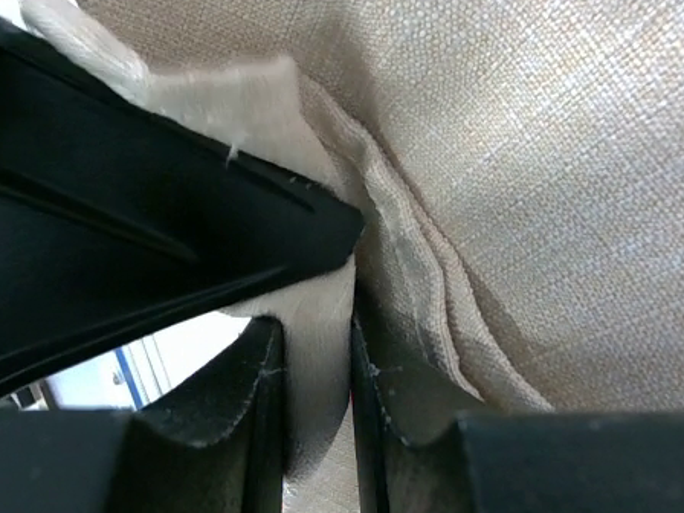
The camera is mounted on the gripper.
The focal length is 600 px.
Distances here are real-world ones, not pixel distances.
Query: What's the straight distance from the spot at (x=187, y=229) over to the spot at (x=358, y=5)?
Result: I'd say 5.1 centimetres.
Query: From where the camera stands, is the spot at (x=637, y=220) or the spot at (x=147, y=298) closer?
Result: The spot at (x=637, y=220).
Query: Tell me how far into the scene the spot at (x=412, y=402) sits, measured from the camera.
Result: 8.4 centimetres from the camera.
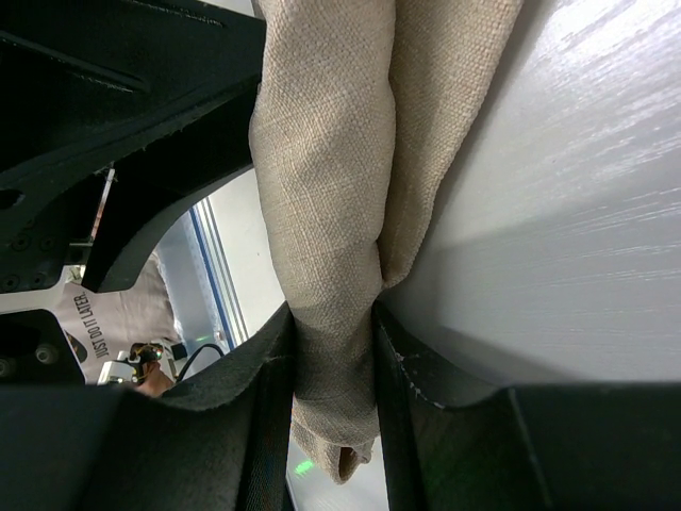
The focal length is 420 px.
Query: What's the straight distance from the spot at (x=236, y=185) over to the spot at (x=275, y=482)?
Result: I'd say 20.5 centimetres.
Query: From where the camera stands, is the spot at (x=32, y=94) or the spot at (x=236, y=185) closer?
Result: The spot at (x=32, y=94).
Query: Tell me how far into the scene the spot at (x=275, y=482) sits, measured from the camera.
Result: 9.4 centimetres from the camera.
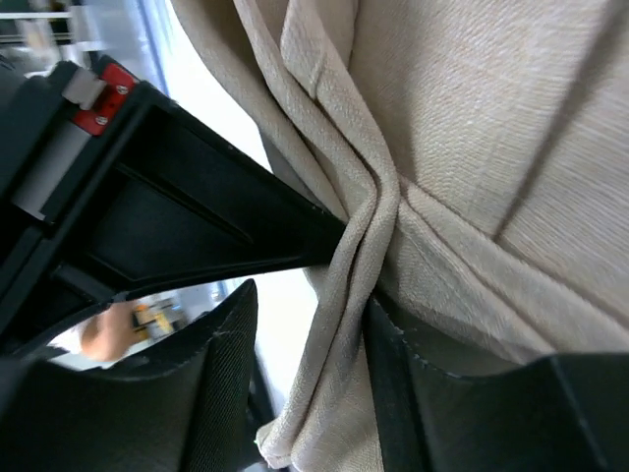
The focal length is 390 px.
Query: What's the straight distance from the spot at (x=532, y=40) over to the spot at (x=210, y=90)?
Result: I'd say 21.7 centimetres.
Query: From where the camera stands, is the spot at (x=279, y=63) or the spot at (x=525, y=56) closer?
Result: The spot at (x=525, y=56).
Query: Tell me how far into the scene the spot at (x=178, y=323) sits, measured from the camera.
Result: 76.5 centimetres from the camera.
